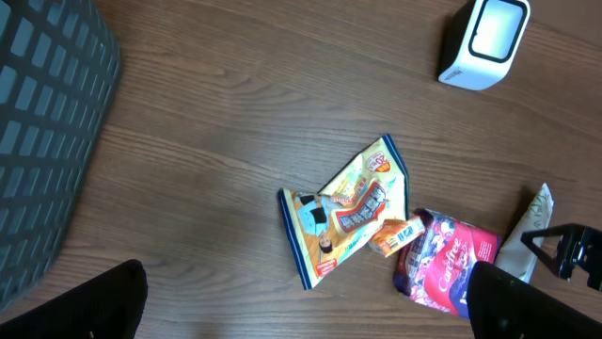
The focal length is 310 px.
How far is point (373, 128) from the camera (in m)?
0.48
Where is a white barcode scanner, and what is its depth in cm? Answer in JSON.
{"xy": [487, 24], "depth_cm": 43.3}
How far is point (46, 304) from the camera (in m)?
0.07
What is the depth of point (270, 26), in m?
0.46
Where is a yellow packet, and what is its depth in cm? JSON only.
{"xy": [335, 217], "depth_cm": 42.0}
